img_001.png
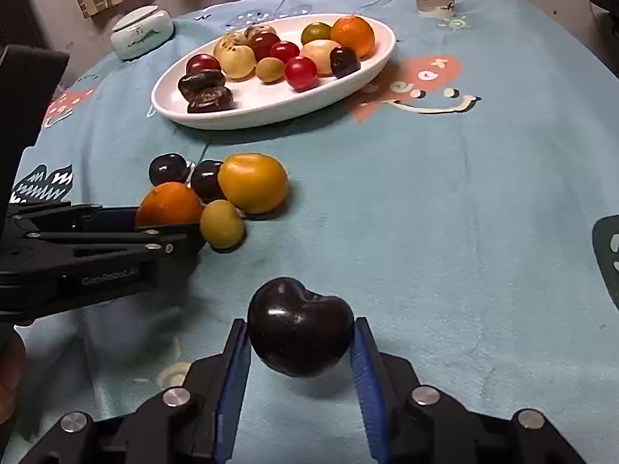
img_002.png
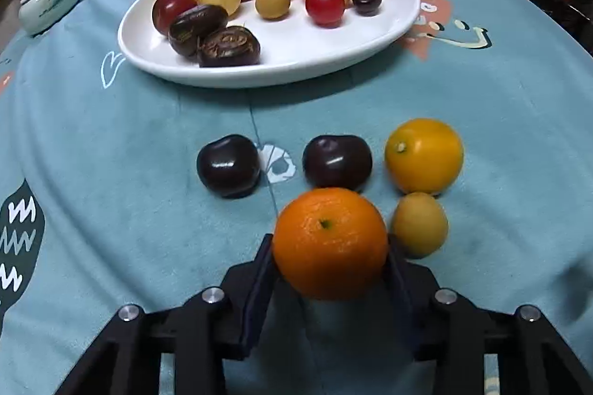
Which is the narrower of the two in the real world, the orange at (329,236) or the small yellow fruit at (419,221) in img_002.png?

small yellow fruit

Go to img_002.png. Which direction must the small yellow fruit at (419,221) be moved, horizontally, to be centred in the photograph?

left

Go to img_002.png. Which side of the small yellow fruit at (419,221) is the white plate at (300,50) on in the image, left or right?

left

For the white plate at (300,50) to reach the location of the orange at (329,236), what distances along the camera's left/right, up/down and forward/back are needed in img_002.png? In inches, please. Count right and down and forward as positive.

0.8, 4.1, -3.9

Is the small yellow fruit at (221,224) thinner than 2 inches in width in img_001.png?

yes

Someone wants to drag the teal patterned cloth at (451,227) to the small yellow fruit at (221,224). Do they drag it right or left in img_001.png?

left

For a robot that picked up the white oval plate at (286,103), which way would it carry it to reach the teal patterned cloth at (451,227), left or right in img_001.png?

right

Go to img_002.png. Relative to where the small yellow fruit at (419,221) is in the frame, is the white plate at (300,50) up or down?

up

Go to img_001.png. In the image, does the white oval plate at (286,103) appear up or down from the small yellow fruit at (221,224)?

up

